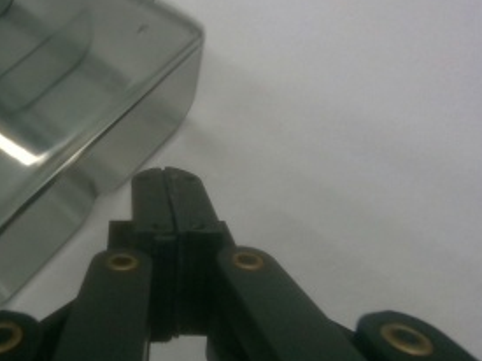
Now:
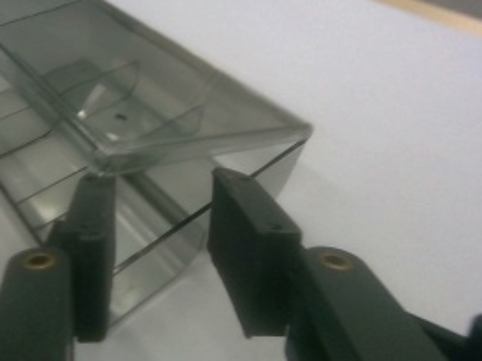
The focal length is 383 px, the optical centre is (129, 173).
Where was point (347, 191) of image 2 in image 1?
[272, 81]
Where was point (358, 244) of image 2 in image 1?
[283, 143]
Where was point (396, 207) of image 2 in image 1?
[326, 90]
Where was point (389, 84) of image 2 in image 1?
out of view
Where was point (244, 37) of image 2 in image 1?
out of view
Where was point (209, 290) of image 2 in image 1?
hidden
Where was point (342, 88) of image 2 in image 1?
out of view
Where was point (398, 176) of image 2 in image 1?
[329, 50]
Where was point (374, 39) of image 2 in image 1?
out of view
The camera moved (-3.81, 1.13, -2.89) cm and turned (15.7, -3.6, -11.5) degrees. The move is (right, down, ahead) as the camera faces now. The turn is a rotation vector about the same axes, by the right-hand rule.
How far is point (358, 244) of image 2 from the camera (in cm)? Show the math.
Same point in image 1: (283, 143)
Lens distortion: small
With the camera's turn undone = (283, 143) rotated by (-15.7, 3.6, 11.5) degrees = (309, 285)
Shift in x = 309 - 358 = -49 px
Pixels from centre = 309 - 129 = 180 px
Depth = (focal length · move right - pixels from centre · move ahead) / shift = (383 · (-3.81) - 180 · (-2.89)) / (-49) = (-1459.23 - (-520.2)) / (-49) = -939.03 / (-49) = 19.2 cm
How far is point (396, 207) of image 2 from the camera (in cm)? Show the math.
Same point in image 1: (326, 90)
Lens distortion: small
With the camera's turn undone = (326, 90) rotated by (-15.7, 3.6, 11.5) degrees = (358, 239)
Shift in x = 358 - 396 = -38 px
Pixels from centre = 358 - 129 = 229 px
Depth = (focal length · move right - pixels from centre · move ahead) / shift = (383 · (-3.81) - 229 · (-2.89)) / (-38) = (-1459.23 - (-661.81)) / (-38) = -797.42 / (-38) = 21.0 cm
